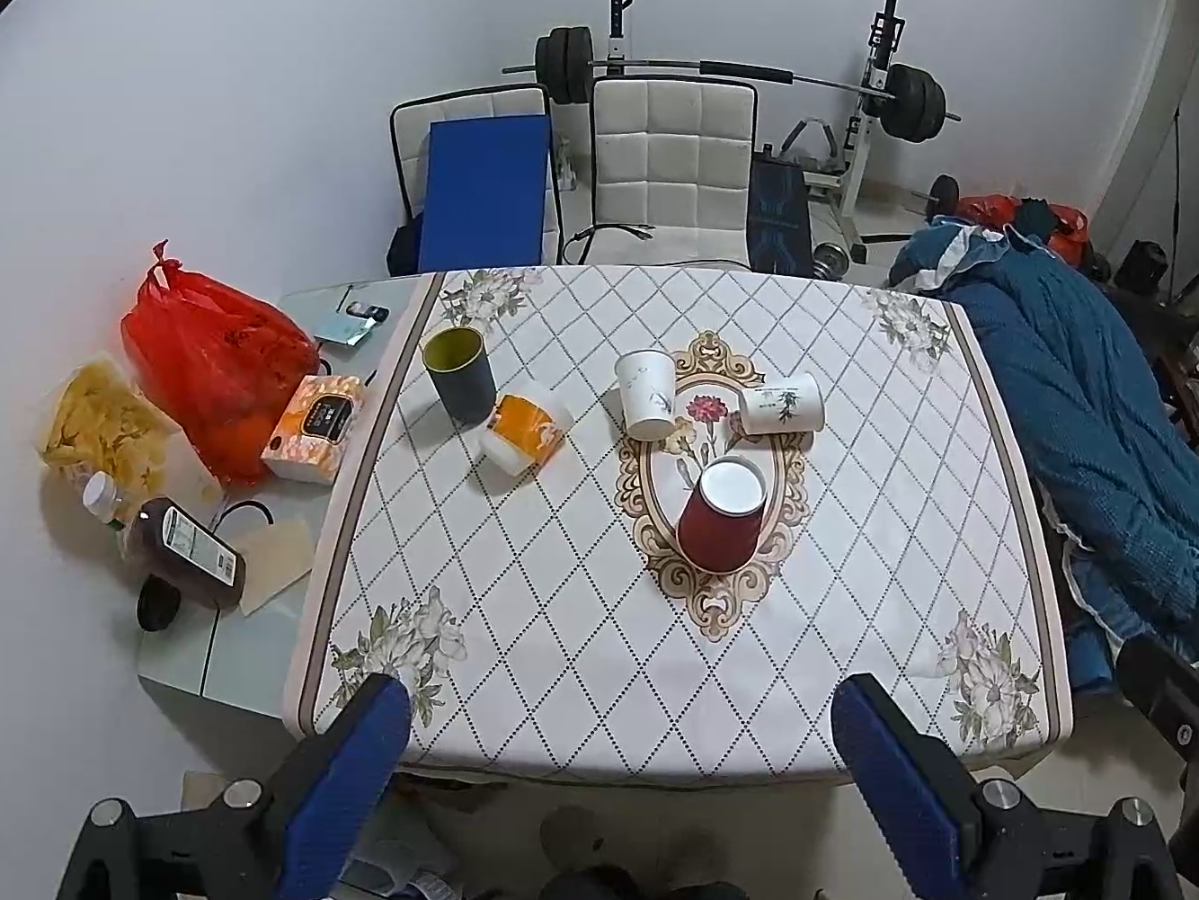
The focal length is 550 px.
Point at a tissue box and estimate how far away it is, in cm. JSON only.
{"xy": [314, 429], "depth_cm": 60.5}
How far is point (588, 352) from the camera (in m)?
0.713
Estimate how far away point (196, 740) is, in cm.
63.0
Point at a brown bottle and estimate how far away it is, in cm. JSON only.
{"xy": [188, 553], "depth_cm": 46.4}
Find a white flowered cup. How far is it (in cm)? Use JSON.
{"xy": [648, 393], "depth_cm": 60.4}
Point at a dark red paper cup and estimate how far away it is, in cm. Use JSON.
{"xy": [723, 517], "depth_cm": 48.3}
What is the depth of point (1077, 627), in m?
1.018
